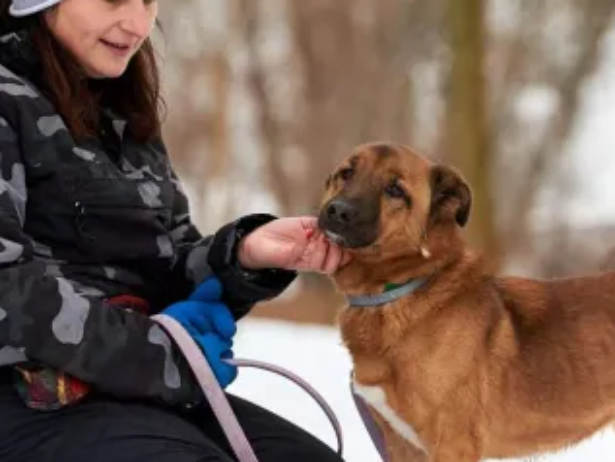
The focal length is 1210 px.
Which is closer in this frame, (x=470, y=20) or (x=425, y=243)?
(x=425, y=243)

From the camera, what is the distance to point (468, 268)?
4235 millimetres

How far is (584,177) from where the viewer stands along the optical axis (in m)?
29.1

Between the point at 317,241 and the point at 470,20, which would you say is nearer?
the point at 317,241

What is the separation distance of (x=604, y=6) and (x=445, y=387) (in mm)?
18295

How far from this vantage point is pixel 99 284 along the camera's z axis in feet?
12.1

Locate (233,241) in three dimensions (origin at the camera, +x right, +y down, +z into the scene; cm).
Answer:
(-24, 4, 402)

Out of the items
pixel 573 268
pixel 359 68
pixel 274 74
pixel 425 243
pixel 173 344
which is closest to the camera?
pixel 173 344

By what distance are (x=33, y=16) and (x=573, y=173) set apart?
25.8 meters

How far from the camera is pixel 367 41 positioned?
1866 cm

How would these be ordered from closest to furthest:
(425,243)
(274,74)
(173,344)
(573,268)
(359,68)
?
(173,344)
(425,243)
(573,268)
(359,68)
(274,74)

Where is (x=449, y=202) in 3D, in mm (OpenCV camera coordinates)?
(489, -97, 4153)

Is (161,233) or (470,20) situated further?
(470,20)

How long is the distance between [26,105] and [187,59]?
75.4ft

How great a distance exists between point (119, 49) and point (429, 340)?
137 centimetres

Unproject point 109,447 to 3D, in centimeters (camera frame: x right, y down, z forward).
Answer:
(-55, 60, 338)

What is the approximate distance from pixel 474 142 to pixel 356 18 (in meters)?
8.50

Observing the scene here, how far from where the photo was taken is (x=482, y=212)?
34.4 feet

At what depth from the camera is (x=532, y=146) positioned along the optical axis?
81.8ft

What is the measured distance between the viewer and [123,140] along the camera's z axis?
12.8 feet

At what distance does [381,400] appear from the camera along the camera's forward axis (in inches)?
160

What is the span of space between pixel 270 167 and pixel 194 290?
1387cm

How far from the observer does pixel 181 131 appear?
28283 mm
